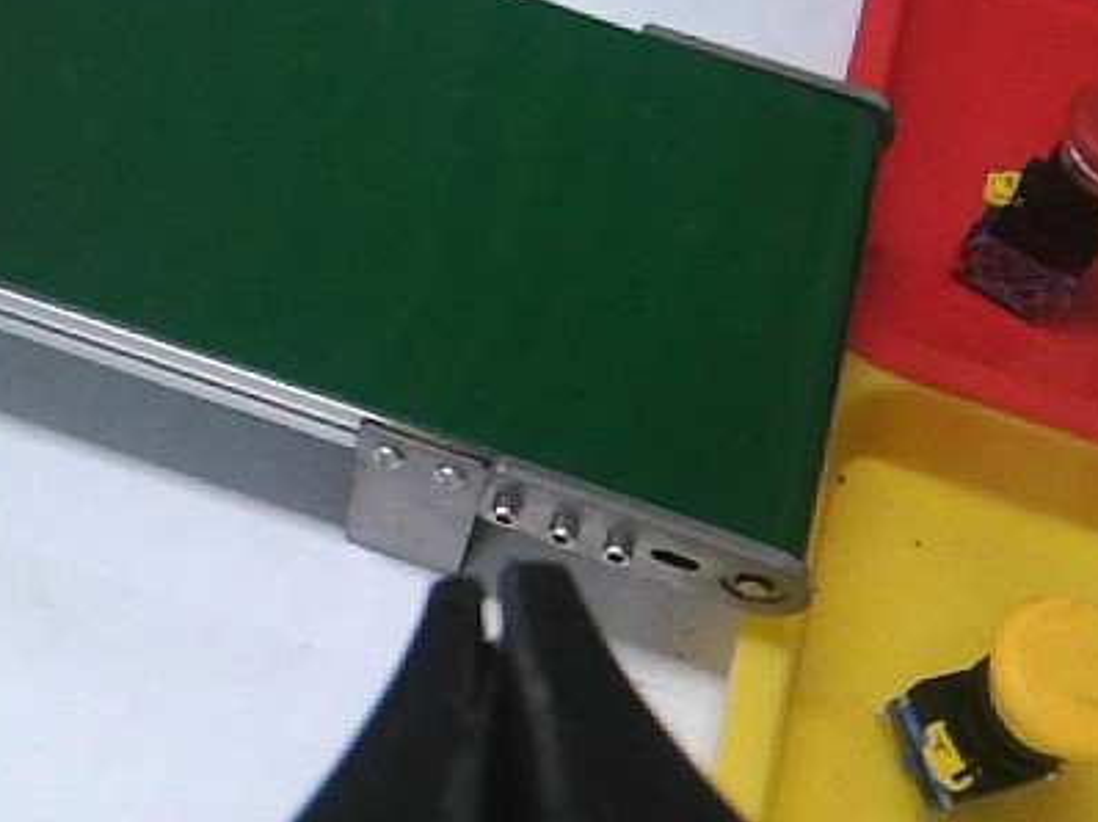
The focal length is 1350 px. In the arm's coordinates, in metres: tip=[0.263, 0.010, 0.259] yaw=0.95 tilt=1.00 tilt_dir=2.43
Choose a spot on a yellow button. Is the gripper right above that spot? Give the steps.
Yellow button: at (1077, 690)
Spot straight below the gripper: below the image
Offset right in the image ≈ 0.145 m
Offset up in the image ≈ 0.064 m
Image right, in the arm's axes = (cos(yaw), sin(yaw)) = (cos(0.95), sin(0.95)) = (0.582, 0.813)
Image up, in the arm's axes = (-sin(yaw), cos(yaw)) = (-0.813, 0.582)
Move = offset right × image right + offset up × image up = 0.145 × (0.582, 0.813) + 0.064 × (-0.813, 0.582) = (0.032, 0.155) m
Target = tip + move = (0.263, 0.010) + (0.032, 0.155) = (0.295, 0.165) m
Distance to move = √(0.032² + 0.155²) = 0.158 m
Lined up (within 0.02 m)? 0.158 ≥ 0.02, so no
